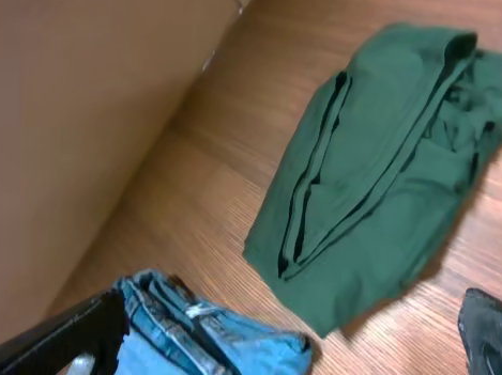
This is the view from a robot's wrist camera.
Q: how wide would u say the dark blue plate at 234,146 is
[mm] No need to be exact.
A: Dark blue plate not found.
